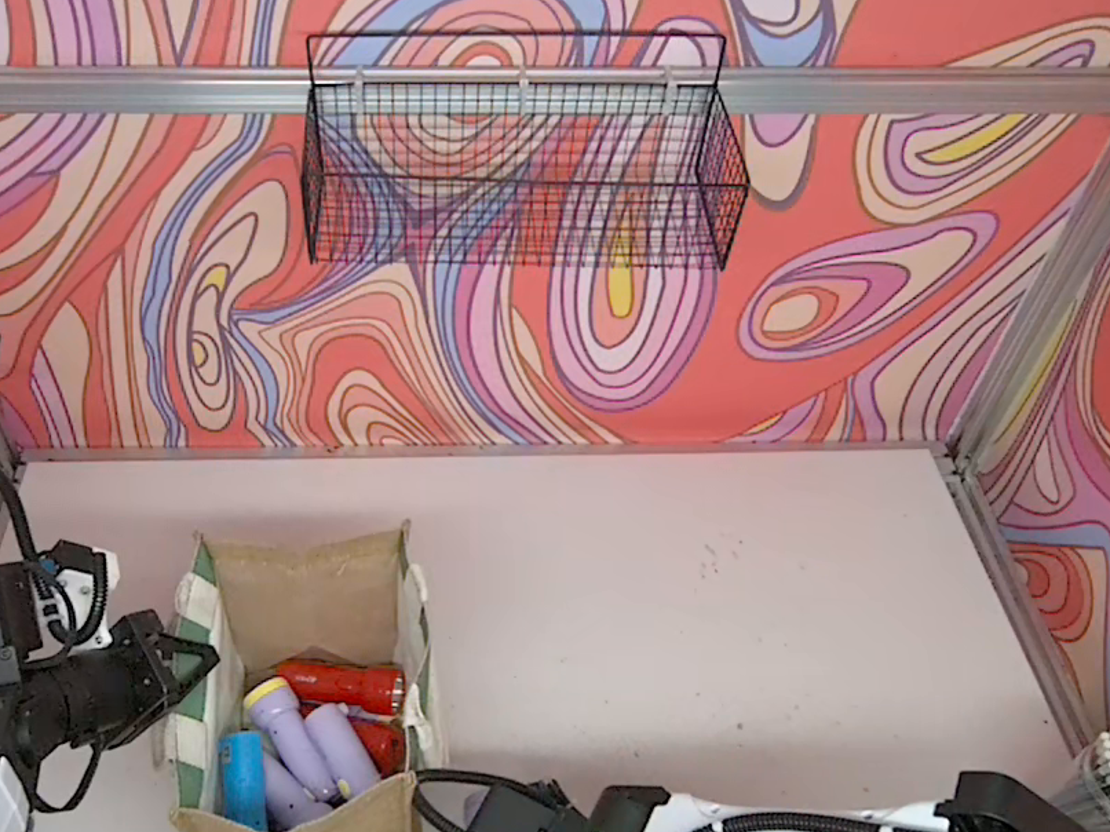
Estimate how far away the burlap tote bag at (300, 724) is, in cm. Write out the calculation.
Physical size ≈ 19.7 cm
Opposite edges: (167, 731), (433, 716)
Size in pixels = √((433 − 167)² + (731 − 716)²) = 266 px
Focal length ≈ 1010 px
Depth = focal length × physical size ÷ size in pixels = 1010 × 19.7 ÷ 266 = 74.8 cm
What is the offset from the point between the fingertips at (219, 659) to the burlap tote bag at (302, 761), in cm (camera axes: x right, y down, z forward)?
5.1, 10.1, 10.2
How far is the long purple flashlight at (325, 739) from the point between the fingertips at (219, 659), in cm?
14.2
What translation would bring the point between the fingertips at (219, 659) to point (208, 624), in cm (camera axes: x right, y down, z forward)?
-1.4, -2.6, 2.1
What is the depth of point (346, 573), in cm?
86.1
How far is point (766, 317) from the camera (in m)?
1.13
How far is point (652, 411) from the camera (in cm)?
122.3
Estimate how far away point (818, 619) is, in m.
1.09
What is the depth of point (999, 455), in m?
1.21
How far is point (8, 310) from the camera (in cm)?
110.0
